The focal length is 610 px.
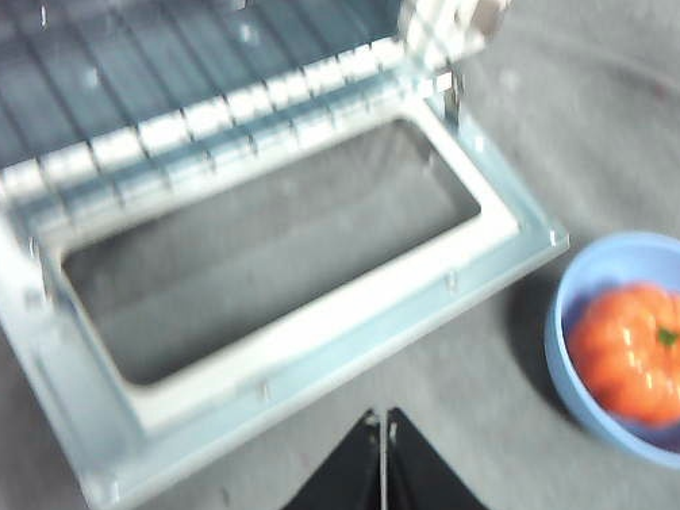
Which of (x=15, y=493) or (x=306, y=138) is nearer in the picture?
(x=15, y=493)

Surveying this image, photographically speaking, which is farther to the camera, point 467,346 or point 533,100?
point 533,100

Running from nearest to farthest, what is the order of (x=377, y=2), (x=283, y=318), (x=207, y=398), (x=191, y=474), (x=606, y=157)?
(x=207, y=398), (x=191, y=474), (x=283, y=318), (x=377, y=2), (x=606, y=157)

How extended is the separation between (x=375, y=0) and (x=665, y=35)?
0.999 ft

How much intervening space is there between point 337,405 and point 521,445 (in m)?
0.111

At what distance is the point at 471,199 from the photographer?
42.6 centimetres

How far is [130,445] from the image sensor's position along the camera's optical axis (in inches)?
10.99

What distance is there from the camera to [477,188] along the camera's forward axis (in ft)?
1.260

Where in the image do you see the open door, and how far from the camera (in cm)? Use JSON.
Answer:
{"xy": [295, 322], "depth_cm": 32.2}

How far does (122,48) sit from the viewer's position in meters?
0.411

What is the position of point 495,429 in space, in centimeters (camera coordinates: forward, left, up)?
(35.2, -9.1, -10.3)

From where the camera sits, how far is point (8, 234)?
33.6cm

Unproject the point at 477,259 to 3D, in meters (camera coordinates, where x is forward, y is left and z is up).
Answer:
(0.353, -0.080, -0.002)

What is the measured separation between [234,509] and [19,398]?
122 mm

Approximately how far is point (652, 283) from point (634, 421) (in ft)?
0.311

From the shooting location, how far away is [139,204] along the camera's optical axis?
1.172 ft

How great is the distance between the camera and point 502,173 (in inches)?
15.45

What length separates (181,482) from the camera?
315 mm
